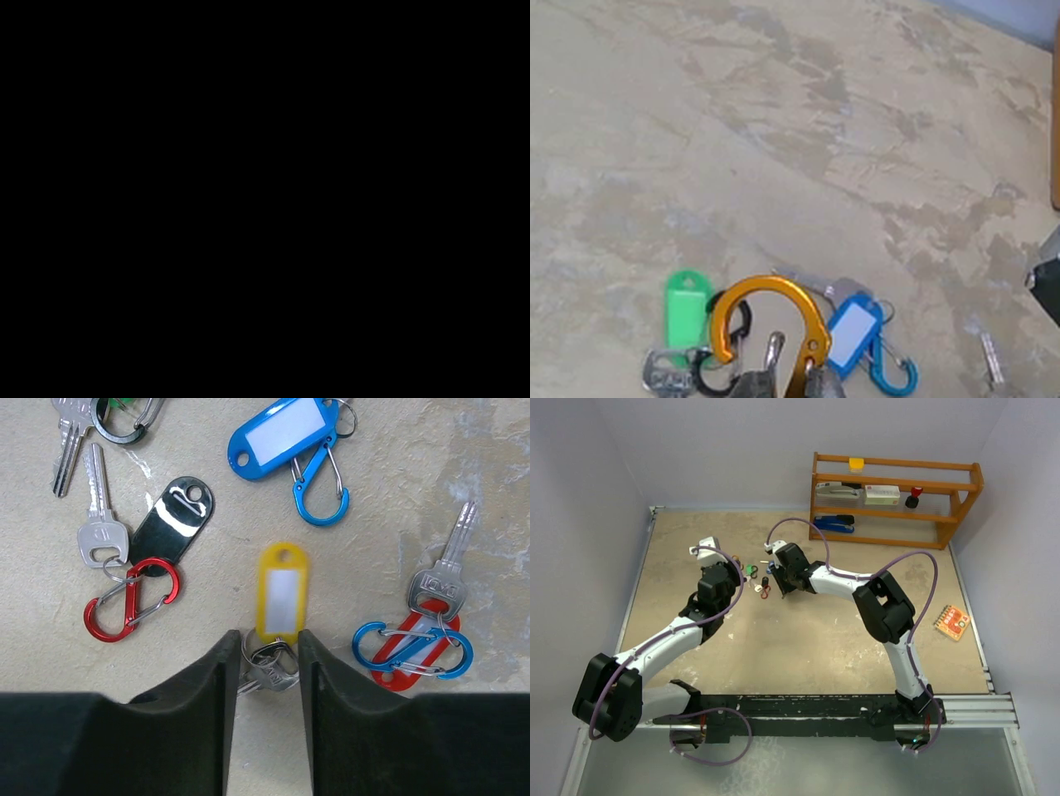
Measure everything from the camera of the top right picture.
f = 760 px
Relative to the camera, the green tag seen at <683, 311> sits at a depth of 34.1 cm.
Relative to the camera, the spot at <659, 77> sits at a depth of 41.0 cm.
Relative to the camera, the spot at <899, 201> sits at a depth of 42.6 cm.
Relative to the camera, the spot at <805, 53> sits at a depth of 45.9 cm.
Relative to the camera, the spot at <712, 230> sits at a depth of 37.2 cm.
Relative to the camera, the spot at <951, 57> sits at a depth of 50.8 cm.
